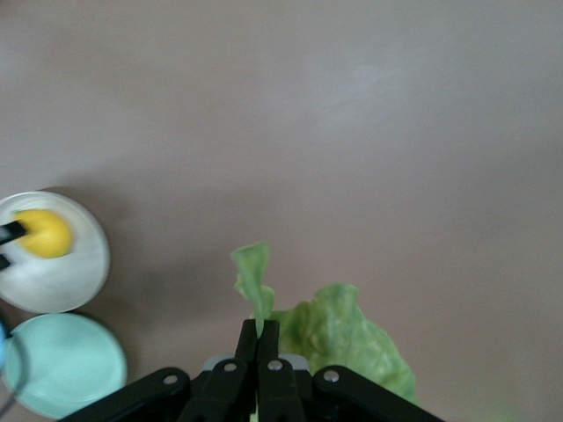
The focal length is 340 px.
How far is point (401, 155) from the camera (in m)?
0.52
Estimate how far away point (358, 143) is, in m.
0.52
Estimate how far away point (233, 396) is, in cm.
9.7
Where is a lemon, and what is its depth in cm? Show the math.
Location: (49, 237)
Edges: (44, 209), (44, 258)
Size in the image = 258 − 209 = 49 px
True size ≈ 7.1 cm
Distance from the camera = focal length × true size ÷ size in the image = 340 × 7.1 ÷ 49 = 49.3 cm
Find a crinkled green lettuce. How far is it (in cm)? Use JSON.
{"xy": [327, 330], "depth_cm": 16.3}
